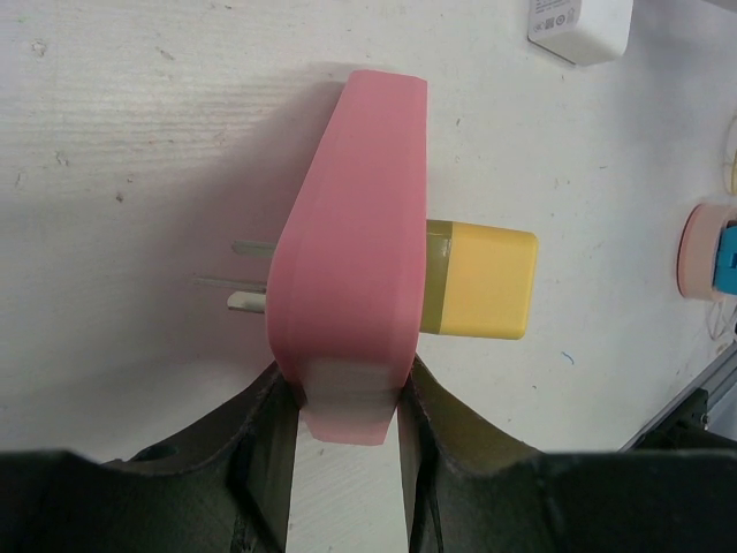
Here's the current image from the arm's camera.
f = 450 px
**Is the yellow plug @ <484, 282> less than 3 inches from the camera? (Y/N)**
N

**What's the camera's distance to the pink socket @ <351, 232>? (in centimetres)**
9.3 centimetres

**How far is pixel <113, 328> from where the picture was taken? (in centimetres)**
14.8 centimetres

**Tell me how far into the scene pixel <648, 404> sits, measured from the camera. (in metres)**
0.465 metres

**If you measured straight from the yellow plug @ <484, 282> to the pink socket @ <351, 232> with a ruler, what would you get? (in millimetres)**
79 millimetres

